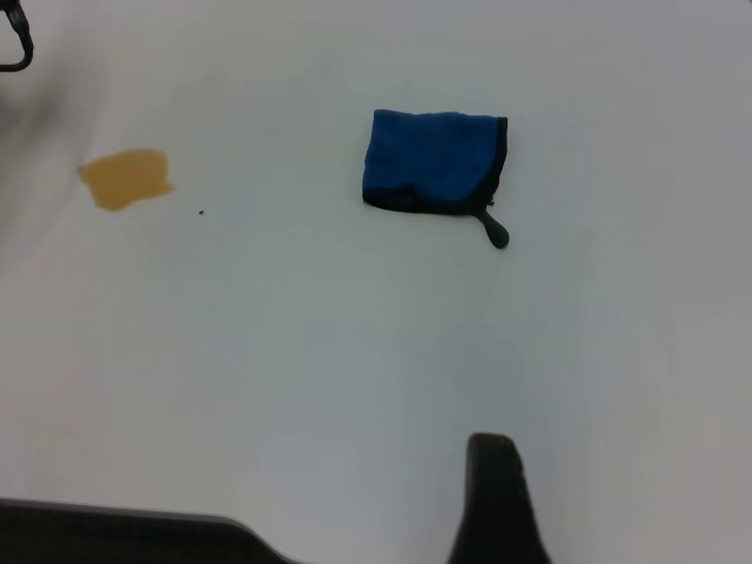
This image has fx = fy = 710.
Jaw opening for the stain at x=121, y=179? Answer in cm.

7 cm

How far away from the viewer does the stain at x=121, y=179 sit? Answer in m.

0.61 m

